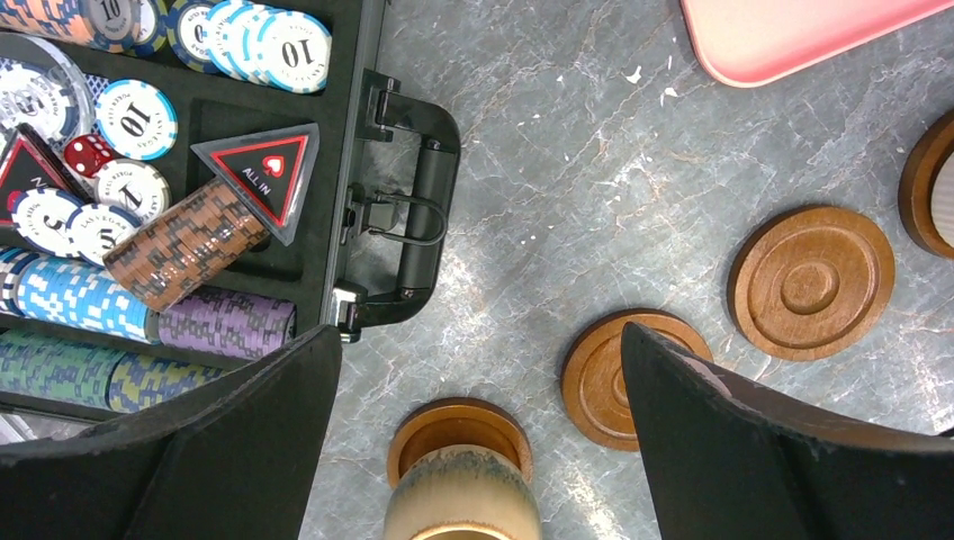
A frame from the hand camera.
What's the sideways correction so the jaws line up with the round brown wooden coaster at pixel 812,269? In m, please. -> right 0.226
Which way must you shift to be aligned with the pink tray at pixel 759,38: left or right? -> right
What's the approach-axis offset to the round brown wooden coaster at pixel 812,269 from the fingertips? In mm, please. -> 128
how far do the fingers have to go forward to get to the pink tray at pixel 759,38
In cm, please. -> 21.4
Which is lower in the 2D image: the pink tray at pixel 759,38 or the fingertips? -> the fingertips
